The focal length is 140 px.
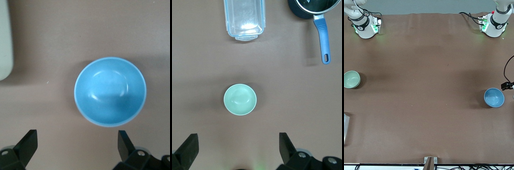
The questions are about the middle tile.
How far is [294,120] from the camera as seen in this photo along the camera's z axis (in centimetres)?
64.3

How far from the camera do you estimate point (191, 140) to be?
128mm

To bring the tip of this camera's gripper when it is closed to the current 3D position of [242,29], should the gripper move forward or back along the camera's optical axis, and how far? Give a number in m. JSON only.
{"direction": "forward", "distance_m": 0.330}

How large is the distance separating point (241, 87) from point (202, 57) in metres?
0.21

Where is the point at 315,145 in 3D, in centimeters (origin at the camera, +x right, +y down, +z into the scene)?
(28.0, 29.1, 67.4)

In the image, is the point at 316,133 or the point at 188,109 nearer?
the point at 188,109

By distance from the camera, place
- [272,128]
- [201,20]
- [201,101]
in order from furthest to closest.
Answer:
[272,128] > [201,101] > [201,20]

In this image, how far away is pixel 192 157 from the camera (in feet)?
0.43

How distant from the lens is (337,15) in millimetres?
564

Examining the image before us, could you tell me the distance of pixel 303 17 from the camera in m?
0.54

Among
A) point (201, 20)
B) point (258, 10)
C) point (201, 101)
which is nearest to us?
point (258, 10)

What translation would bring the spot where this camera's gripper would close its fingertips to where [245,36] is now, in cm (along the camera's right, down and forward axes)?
(-2.0, -23.8, 33.1)

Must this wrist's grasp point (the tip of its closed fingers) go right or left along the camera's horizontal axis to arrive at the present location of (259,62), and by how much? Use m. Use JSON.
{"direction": "right", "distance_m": 0.032}

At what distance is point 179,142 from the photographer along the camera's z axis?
63.5 centimetres

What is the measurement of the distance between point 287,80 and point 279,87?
0.04 metres

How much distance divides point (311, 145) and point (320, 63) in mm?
391

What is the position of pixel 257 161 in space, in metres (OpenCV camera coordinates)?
(0.004, 0.379, 0.676)

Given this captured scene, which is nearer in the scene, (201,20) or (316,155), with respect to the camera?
(201,20)

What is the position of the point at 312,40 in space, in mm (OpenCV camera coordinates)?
(226, -185, 578)

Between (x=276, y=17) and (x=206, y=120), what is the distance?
1.766 ft

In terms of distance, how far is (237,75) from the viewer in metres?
0.59

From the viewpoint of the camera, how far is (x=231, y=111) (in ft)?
1.89

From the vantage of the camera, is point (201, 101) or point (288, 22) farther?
point (201, 101)

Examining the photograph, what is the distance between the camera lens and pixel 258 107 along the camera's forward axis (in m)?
0.62

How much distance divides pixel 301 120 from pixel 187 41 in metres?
0.61

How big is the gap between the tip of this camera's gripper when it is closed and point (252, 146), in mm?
548

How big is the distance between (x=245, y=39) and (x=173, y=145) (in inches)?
23.87
